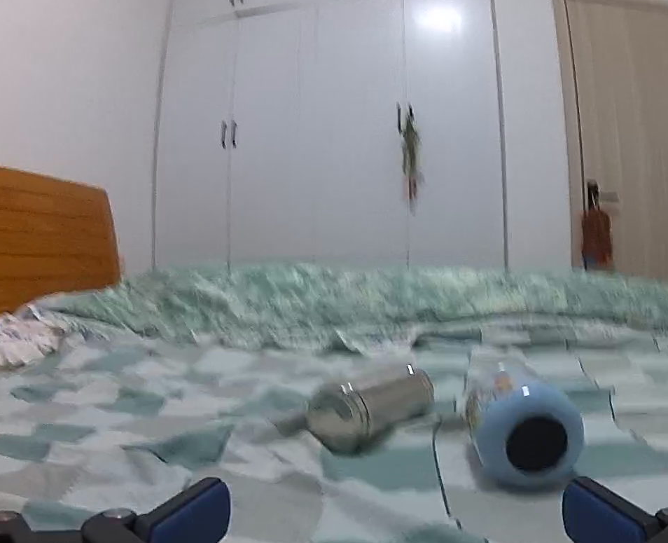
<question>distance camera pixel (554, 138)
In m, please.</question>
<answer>2.256</answer>
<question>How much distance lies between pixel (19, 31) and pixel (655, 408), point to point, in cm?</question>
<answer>227.2</answer>
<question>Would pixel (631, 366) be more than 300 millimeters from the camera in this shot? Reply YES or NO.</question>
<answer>YES.</answer>
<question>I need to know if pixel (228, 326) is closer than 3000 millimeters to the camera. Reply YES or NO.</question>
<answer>YES.</answer>
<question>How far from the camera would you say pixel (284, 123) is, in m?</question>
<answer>2.540</answer>
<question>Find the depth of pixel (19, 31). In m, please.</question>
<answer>1.628</answer>
